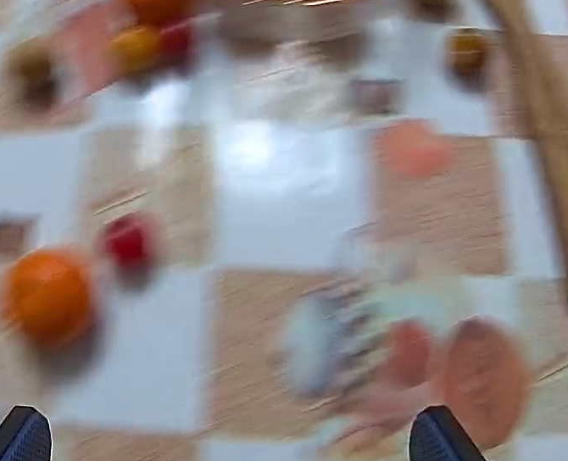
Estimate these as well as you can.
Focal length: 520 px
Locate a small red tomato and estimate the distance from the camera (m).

(128, 239), 0.199 metres

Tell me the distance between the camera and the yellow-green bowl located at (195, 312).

Not visible.

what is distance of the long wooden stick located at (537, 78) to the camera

0.230 metres.

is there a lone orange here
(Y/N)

Y.

